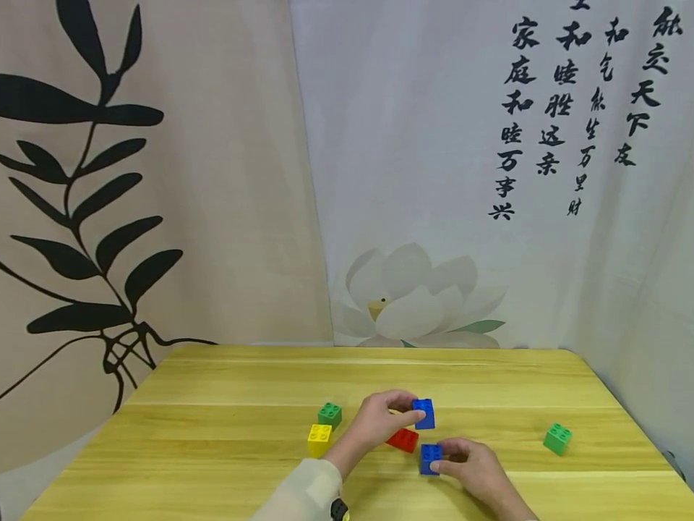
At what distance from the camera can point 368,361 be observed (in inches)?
31.17

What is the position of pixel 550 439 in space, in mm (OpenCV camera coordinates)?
(348, 341, 555)

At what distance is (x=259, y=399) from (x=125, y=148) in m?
0.558

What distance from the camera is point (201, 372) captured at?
78.5 centimetres

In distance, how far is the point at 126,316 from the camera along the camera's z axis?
0.711 metres

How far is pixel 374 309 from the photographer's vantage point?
2.616ft

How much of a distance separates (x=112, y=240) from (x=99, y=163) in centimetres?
15.6

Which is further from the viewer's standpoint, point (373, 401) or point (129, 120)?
point (129, 120)

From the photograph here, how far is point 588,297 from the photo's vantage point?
0.725 meters

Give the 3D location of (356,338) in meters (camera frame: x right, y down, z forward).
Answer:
(0.027, 0.209, 0.845)

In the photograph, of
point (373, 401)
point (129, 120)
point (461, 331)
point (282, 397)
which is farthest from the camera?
point (461, 331)

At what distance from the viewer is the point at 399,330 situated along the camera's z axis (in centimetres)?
82.3

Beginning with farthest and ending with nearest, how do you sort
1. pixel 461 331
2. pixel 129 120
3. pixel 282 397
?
pixel 461 331
pixel 282 397
pixel 129 120

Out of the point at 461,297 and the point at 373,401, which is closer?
the point at 373,401

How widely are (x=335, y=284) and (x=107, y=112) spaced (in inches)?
20.08

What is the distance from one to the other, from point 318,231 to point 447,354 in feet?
1.455

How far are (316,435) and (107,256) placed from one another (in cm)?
51.3

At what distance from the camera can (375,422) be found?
1.598 feet

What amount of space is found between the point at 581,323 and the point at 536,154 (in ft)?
1.520

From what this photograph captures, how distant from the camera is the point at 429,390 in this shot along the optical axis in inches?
27.22

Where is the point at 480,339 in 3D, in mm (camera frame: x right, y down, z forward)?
(329, 217, 820)

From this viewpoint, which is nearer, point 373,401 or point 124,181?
point 373,401

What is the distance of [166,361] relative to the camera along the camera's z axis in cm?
82.7
